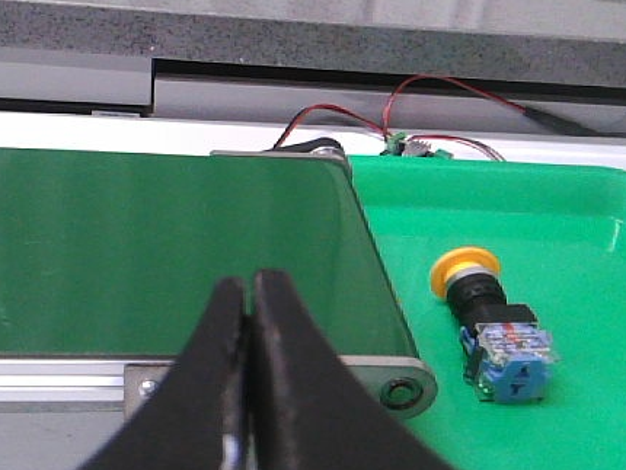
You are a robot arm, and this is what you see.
Which of the green tray at 600,240 and the button at 491,323 has the smaller distance to the fingertips? -> Nearer: the button
